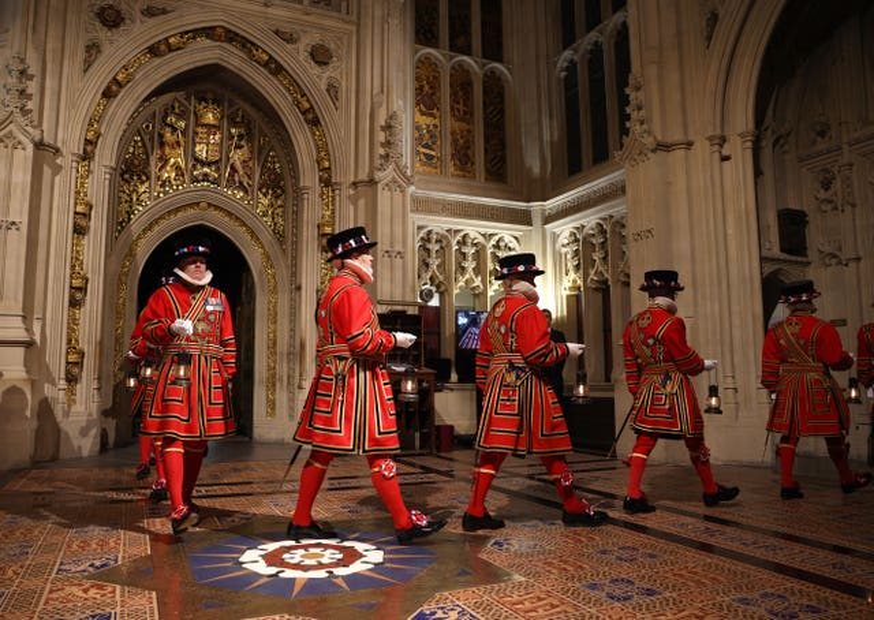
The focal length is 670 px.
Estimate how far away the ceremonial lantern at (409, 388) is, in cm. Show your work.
Opposite edges: (408, 370), (408, 402)
Actual span ~ 20.7 cm
Span in pixels = 402 - 370 = 32 px
Depth = focal length * actual span / span in pixels = 670 * 20.7 / 32 = 433.4 cm
